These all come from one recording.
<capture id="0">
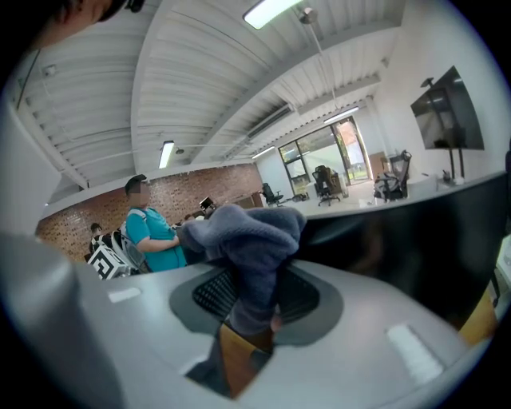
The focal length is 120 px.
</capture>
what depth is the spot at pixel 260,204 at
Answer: 3.13 m.
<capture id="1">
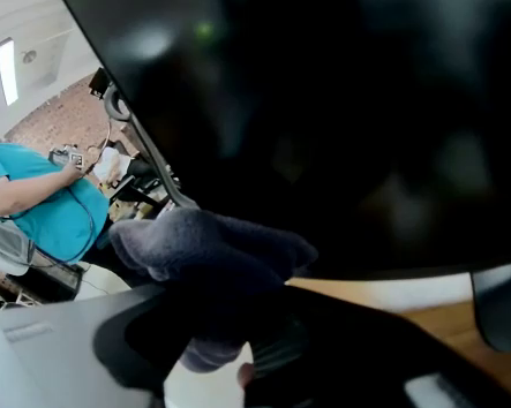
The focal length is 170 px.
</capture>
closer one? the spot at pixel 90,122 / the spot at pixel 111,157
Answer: The spot at pixel 111,157.
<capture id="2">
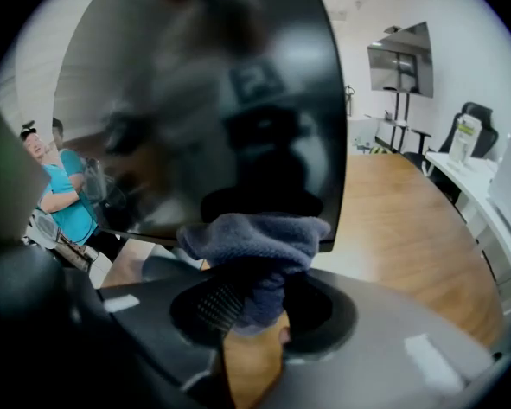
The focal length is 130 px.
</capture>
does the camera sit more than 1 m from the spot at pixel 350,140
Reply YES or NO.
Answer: YES.
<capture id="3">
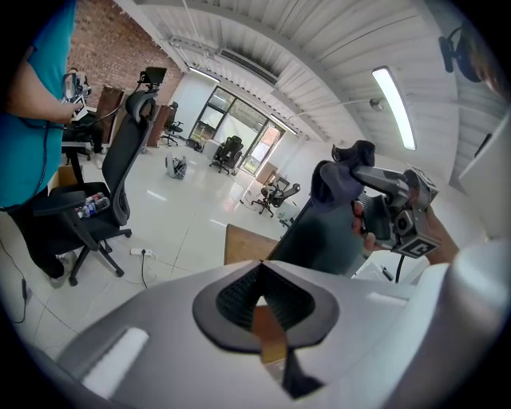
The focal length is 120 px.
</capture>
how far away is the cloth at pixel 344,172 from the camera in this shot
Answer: 0.16 m.
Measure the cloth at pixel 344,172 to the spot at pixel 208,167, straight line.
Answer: 3.53 m.
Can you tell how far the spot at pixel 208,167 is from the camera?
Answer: 3.21 m.
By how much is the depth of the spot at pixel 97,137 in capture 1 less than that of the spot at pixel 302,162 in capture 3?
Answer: 1.86 m.
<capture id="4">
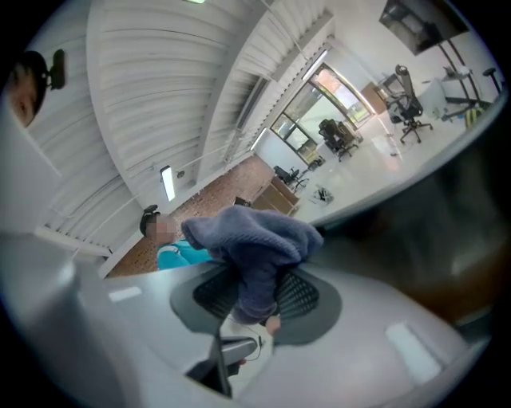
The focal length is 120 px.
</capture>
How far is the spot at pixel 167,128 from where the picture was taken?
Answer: 1.45 m.
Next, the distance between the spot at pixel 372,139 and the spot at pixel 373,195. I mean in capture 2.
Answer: 2.55 m.
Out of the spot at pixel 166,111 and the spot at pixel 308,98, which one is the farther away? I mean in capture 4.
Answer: The spot at pixel 308,98.
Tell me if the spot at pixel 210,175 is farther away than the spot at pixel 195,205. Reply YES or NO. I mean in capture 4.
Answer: YES.
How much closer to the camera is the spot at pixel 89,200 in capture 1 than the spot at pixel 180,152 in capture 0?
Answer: 1.72 m.
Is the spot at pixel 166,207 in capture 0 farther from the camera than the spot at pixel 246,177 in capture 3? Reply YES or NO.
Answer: NO.
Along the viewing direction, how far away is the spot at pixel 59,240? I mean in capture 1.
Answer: 0.43 m.
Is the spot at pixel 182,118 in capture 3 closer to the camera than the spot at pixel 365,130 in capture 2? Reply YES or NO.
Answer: NO.
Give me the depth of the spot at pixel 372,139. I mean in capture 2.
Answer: 1.66 m.
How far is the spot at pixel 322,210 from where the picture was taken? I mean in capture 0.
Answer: 2.92 m.
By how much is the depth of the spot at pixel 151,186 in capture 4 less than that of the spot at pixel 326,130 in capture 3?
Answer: 0.95 m.
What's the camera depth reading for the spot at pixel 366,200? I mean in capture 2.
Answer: 0.23 m.
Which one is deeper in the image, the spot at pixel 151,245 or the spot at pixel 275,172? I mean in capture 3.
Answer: The spot at pixel 275,172.
